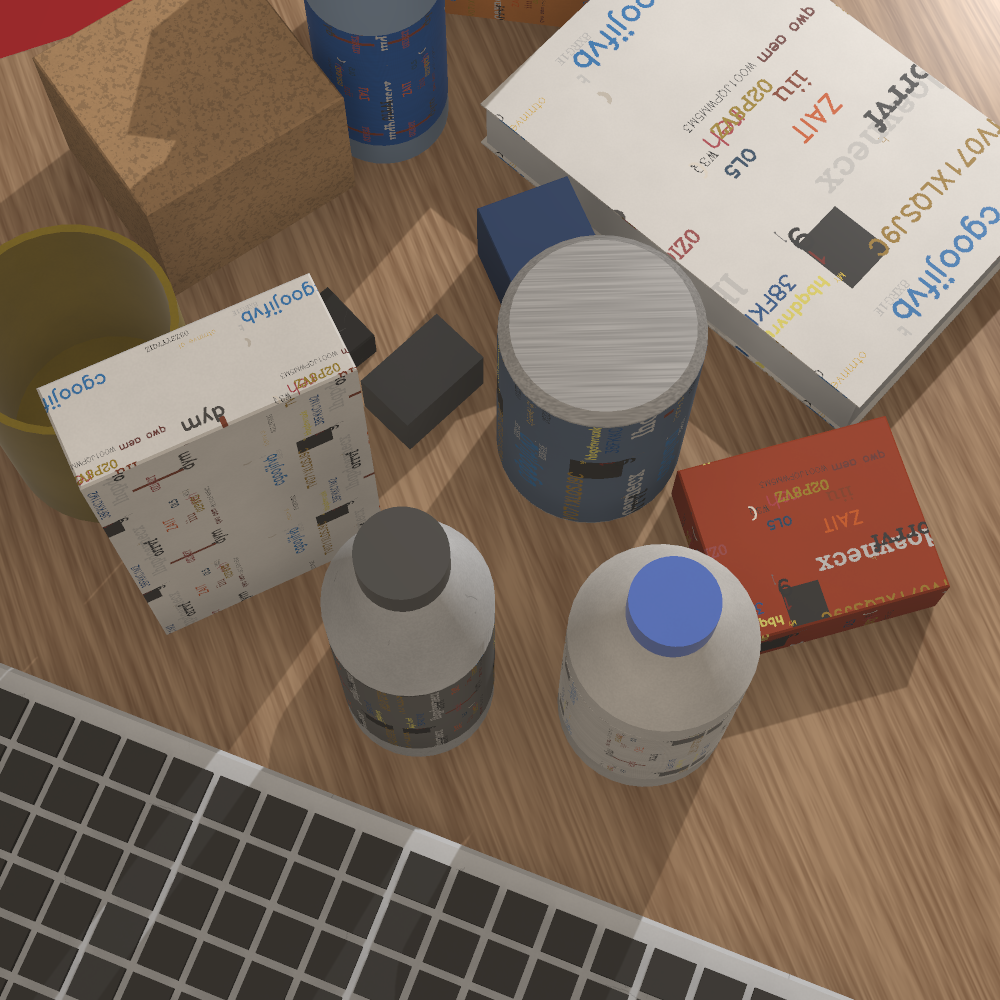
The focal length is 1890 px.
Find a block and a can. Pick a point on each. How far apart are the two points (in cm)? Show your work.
Block: pixel (423, 381), depth ≈ 74.3 cm
Can: pixel (596, 376), depth ≈ 65.3 cm
Offset across the image ≈ 6.4 cm
Depth offset = 74.3 - 65.3 = 9.0 cm
Distance = √(offset across the image² + depth offset²) = √(6.4² + 9.0²) = 11.0 cm
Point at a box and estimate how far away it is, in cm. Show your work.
Location: (222, 451)
Edges: (95, 514), (361, 399)
Size in the image = √((361 - 95)² + (514 - 399)²) = 290 px
True size ≈ 9.3 cm
Distance from the camera = focal length · true size / size in the image = 1890 · 9.3 / 290 = 60.6 cm
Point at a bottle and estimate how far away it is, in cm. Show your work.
Location: (655, 663)
Edges: (568, 622), (737, 707)
Size in the image = √((737 - 568)² + (707 - 622)²) = 189 px
True size ≈ 6.3 cm
Distance from the camera = focal length · true size / size in the image = 1890 · 6.3 / 189 = 63.0 cm
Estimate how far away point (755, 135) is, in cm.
77.5
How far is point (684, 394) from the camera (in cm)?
65.7
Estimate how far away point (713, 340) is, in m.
0.778
